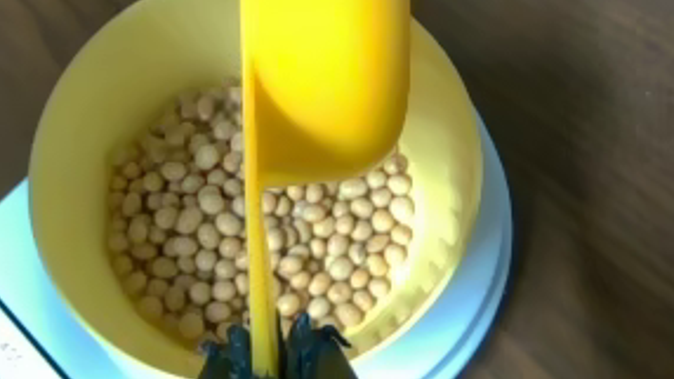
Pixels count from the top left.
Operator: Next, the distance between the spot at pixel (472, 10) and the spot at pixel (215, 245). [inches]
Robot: 6.0in
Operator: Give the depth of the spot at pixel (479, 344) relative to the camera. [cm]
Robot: 26.3cm
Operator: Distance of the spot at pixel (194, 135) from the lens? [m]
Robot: 0.238m
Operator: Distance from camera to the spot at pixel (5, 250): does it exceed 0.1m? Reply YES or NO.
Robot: YES
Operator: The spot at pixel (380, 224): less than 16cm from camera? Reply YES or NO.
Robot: NO
